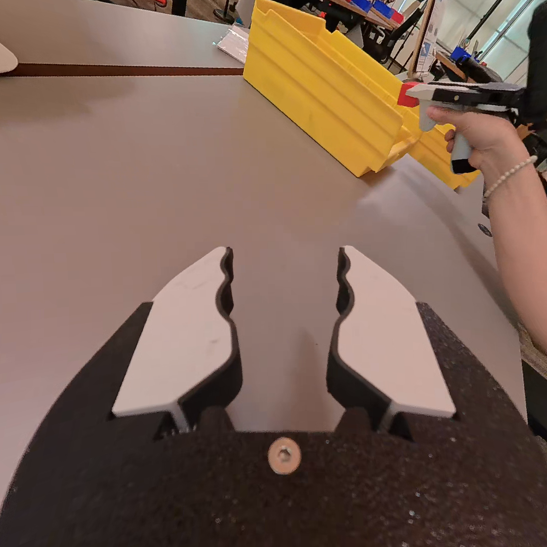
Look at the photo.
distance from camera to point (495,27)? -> 183.6in
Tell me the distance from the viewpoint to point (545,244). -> 12.3in
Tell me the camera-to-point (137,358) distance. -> 2.9in
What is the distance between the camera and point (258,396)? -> 7.0in
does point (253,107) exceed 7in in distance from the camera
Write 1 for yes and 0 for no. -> 1
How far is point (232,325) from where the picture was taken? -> 3.2in
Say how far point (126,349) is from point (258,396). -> 4.8in
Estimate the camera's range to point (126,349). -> 3.0in
